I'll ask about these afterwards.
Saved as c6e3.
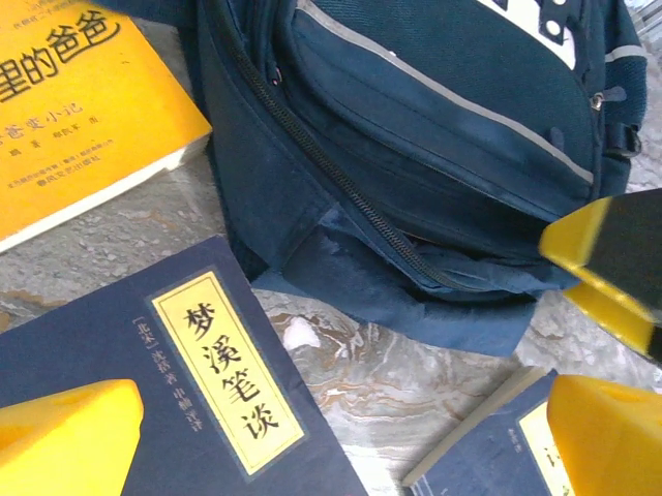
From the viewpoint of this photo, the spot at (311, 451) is 193 mm away.
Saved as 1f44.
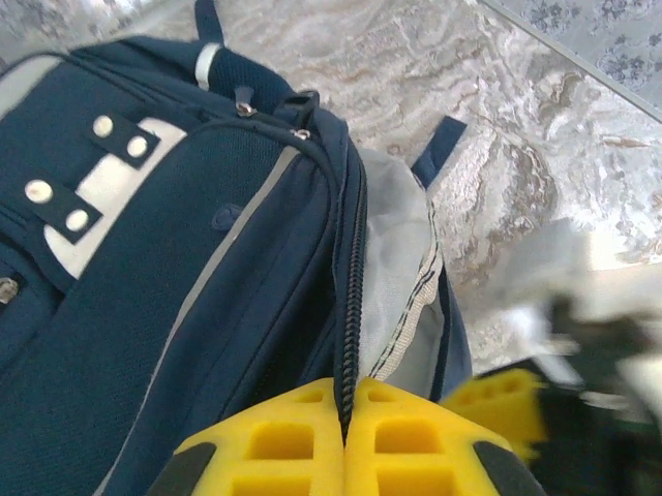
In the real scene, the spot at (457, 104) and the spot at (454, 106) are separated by 4 mm, point to point.
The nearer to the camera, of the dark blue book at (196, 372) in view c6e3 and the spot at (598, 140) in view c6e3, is the dark blue book at (196, 372) in view c6e3.
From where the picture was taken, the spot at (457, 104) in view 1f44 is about 391 mm away.
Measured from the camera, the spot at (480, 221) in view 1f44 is 361 mm away.
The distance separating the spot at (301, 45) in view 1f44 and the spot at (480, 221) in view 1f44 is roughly 240 mm.
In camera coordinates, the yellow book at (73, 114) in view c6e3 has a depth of 184 mm.
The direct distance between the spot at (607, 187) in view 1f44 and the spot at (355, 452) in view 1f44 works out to 421 mm.
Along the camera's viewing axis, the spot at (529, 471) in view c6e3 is 251 mm out.
